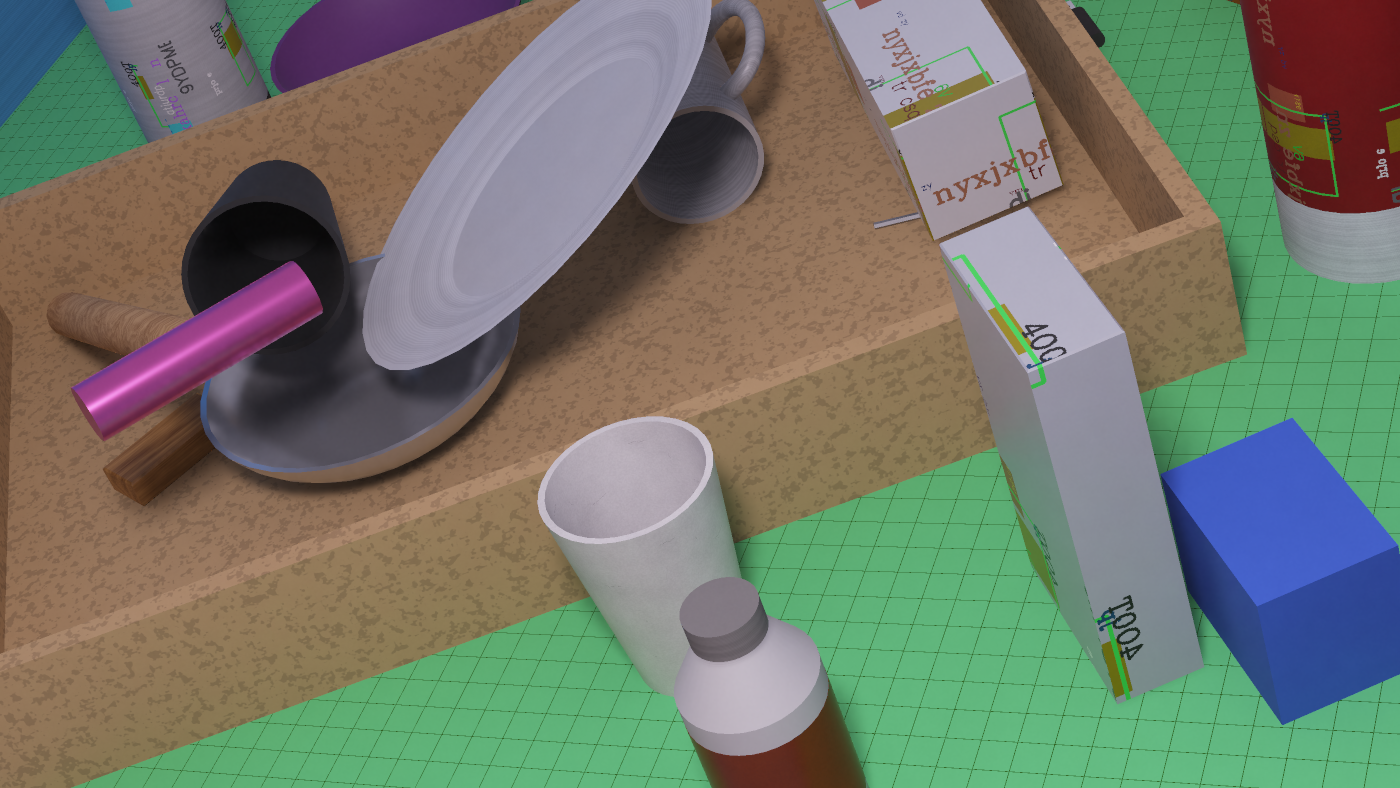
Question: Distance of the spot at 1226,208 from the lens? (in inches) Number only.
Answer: 47.1

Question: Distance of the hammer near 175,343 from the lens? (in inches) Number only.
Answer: 42.6

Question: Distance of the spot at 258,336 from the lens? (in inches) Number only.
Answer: 43.1

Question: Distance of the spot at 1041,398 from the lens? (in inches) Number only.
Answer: 34.8

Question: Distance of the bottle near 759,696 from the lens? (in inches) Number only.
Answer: 35.8

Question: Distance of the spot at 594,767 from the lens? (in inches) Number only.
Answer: 40.9

